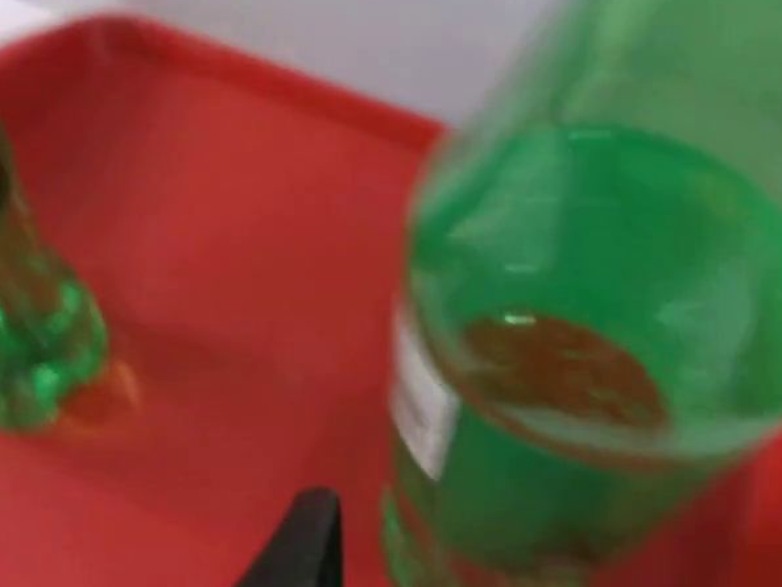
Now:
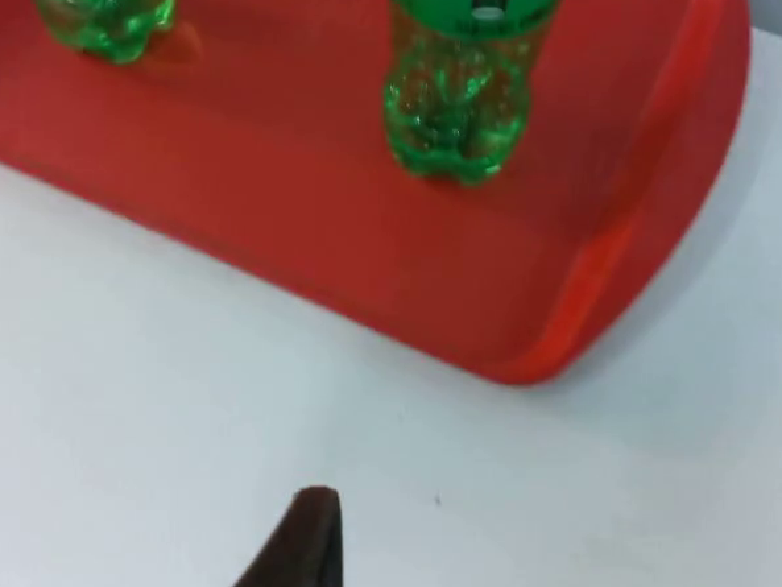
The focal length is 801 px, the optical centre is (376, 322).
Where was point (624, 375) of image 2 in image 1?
out of view
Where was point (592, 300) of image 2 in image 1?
out of view
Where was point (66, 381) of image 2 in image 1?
out of view
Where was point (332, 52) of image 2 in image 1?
[322, 404]
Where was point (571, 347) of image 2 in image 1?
out of view
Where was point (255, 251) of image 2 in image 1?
out of view
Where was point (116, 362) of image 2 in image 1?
out of view
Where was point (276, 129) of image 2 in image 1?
[238, 532]
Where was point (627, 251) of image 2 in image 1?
out of view
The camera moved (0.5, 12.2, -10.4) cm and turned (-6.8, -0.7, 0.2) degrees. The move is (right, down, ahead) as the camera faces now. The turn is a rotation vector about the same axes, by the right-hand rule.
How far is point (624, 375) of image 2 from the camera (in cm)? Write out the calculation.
In image 1: out of view, so can't triangulate
Depth by eye: about 32.2 cm
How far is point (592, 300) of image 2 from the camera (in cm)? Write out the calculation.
In image 1: out of view, so can't triangulate
Depth by eye: about 32.0 cm
